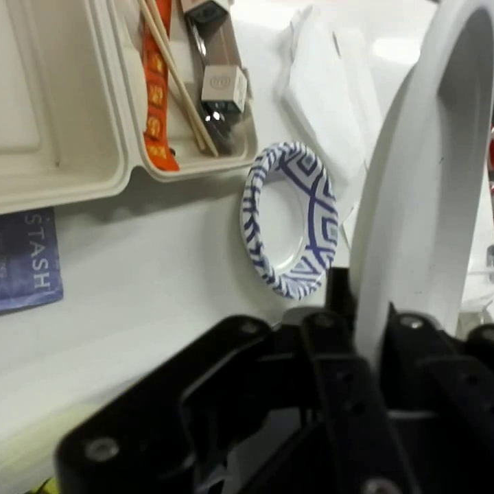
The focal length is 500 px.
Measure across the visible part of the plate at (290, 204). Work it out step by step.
Actual size ≈ 14.7 cm
Edge pixels: (289, 143), (289, 298)
Apparent size = 298 - 143 = 155 px
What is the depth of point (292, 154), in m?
0.491
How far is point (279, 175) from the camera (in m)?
0.516
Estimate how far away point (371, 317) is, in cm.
12.8
